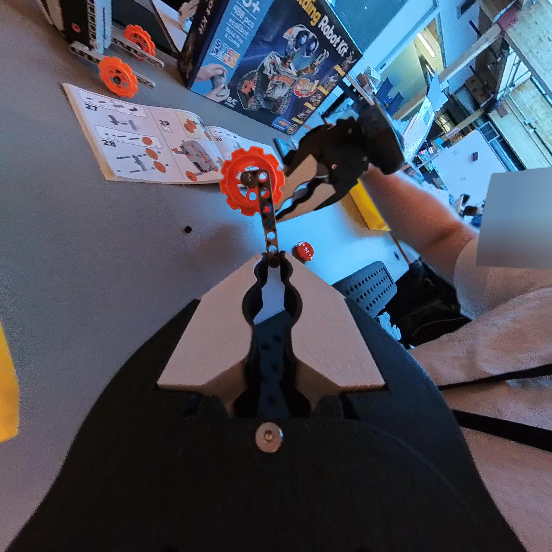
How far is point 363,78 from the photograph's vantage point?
2736 millimetres

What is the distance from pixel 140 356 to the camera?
0.07m

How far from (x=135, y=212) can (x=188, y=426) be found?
0.26 metres

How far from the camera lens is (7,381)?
4.36 inches

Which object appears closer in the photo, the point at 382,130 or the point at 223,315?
the point at 223,315

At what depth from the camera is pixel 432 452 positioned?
51 millimetres

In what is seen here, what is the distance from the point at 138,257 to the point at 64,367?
106 millimetres

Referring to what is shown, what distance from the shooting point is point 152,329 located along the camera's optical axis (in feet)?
0.69

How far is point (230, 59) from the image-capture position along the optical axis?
0.39 metres

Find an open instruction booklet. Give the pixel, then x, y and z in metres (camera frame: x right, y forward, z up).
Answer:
(143, 140), at (-0.166, 0.291, 0.170)

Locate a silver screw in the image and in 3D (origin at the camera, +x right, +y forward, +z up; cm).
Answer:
(269,437), at (-0.2, 5.3, -3.7)

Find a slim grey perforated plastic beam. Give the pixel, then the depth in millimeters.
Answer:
(269, 215), 128 millimeters

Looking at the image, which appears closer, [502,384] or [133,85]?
[502,384]

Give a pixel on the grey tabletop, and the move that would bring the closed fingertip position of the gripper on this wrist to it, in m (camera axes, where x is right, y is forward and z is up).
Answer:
(74,239), offset (-0.172, 0.046, 0.017)

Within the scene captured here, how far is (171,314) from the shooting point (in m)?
0.23

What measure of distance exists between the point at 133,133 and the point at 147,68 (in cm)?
16.8

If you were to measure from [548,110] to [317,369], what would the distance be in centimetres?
789.4

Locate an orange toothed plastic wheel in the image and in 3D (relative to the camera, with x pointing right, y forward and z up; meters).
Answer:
(234, 192), at (-0.024, 0.135, 0.049)

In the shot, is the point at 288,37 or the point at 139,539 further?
the point at 288,37

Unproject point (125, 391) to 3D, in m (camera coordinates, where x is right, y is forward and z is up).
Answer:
(-0.041, 0.063, -0.031)

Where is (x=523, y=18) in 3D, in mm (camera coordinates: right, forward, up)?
(4575, 4273, 4755)

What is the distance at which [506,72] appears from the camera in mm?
4968
